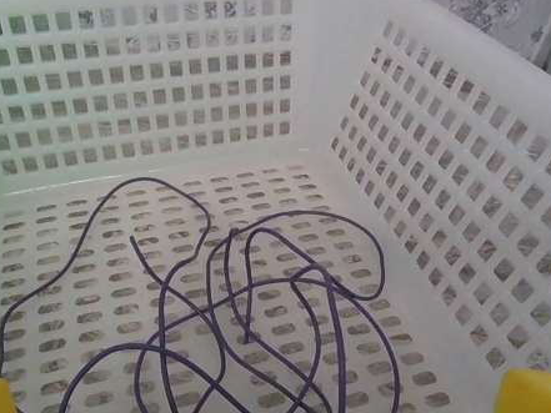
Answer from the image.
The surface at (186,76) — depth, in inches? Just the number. 10.1
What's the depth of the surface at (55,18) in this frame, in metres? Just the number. 0.221
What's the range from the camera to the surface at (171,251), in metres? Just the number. 0.237
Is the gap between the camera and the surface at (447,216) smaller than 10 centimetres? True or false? False
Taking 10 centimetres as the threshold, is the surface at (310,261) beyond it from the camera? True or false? True
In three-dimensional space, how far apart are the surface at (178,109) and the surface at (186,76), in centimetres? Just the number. 1.8
